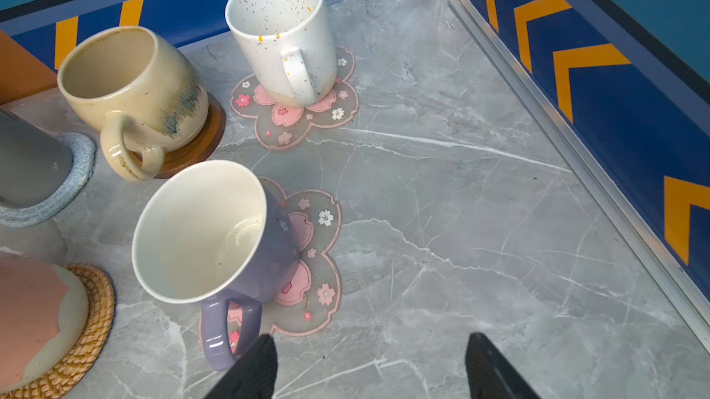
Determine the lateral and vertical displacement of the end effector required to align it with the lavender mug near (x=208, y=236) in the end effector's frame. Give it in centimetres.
14.2 to the left, then 6.1 down

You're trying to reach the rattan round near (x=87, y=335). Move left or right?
left

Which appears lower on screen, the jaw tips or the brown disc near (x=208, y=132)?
The jaw tips

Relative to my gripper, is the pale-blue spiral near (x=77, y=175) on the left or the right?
left

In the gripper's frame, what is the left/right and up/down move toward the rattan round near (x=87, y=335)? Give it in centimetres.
24.0 to the left, then 12.8 down

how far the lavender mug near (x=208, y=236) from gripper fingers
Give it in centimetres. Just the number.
20.9

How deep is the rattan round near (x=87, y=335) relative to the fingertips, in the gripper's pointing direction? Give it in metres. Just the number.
0.101

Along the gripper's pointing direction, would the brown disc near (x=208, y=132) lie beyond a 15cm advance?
Yes

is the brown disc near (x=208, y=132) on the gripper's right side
No

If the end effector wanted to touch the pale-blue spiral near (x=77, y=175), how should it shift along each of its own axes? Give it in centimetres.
32.1 to the left, then 4.5 down, then 22.1 forward

